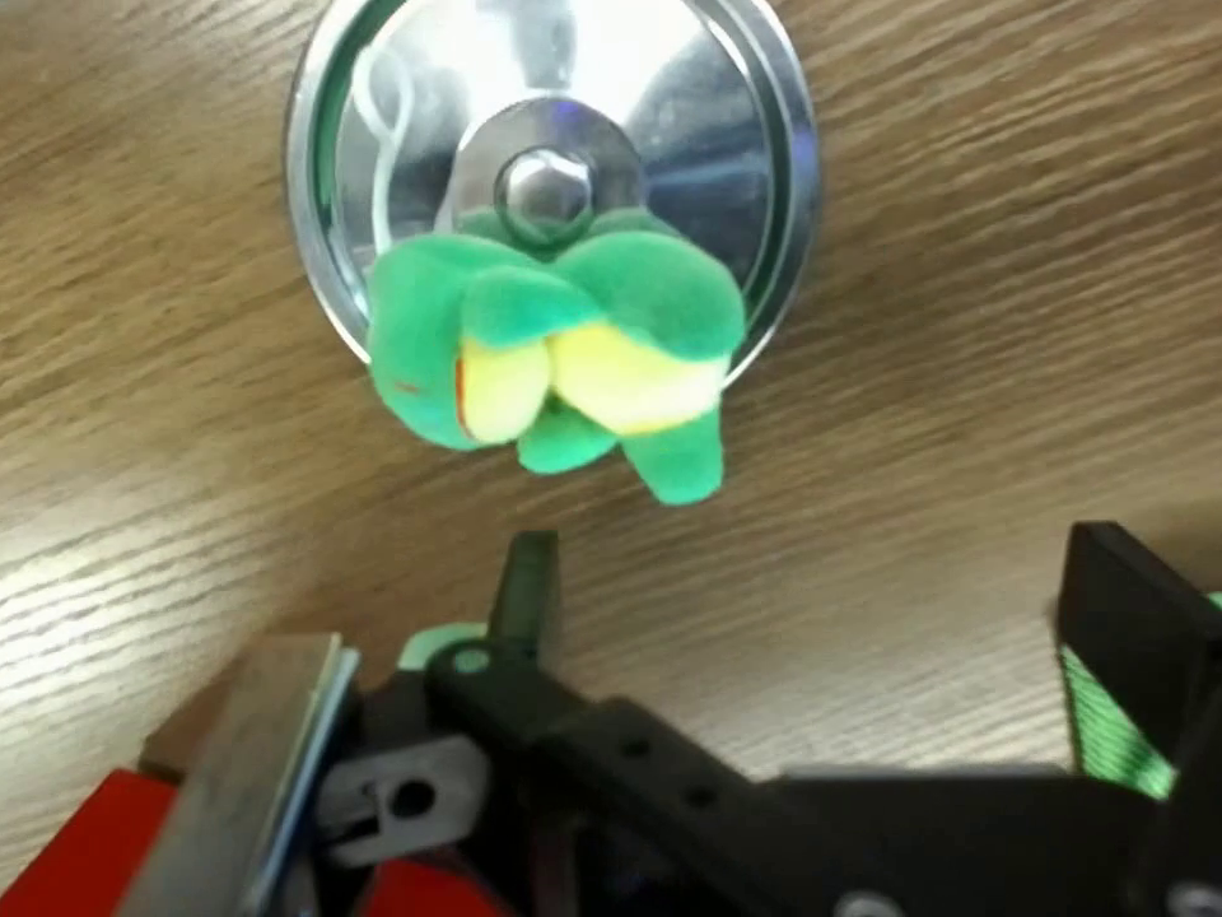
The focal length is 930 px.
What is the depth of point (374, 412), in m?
0.186
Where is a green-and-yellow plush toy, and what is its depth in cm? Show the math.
Location: (610, 362)
Edges: (372, 316), (726, 370)
Size in pixels = √((726 − 372)² + (370 − 316)²) = 358 px
Real size ≈ 5.4 cm
Depth = focal length × real size / size in pixels = 930 × 5.4 / 358 = 14.0 cm
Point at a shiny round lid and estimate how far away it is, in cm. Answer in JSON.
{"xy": [710, 148], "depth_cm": 16.4}
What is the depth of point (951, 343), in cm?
17.7
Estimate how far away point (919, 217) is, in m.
0.169
